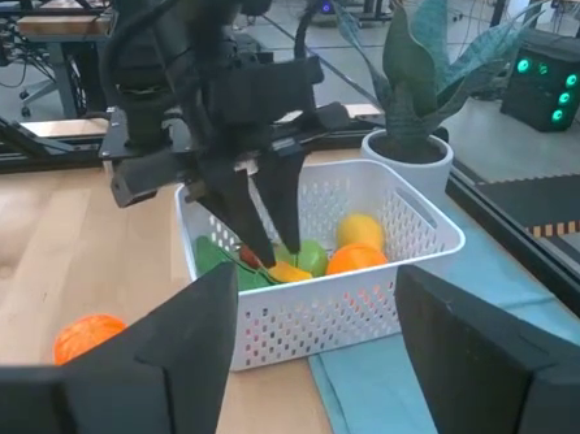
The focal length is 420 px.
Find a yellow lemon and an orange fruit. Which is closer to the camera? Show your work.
Yellow lemon: pixel (360, 230), depth: about 38.4 cm
Orange fruit: pixel (86, 334), depth: about 28.6 cm
Depths: 28.6 < 38.4
Closer: orange fruit
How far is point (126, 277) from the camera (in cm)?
38.9
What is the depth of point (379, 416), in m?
0.274
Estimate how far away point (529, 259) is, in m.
0.400
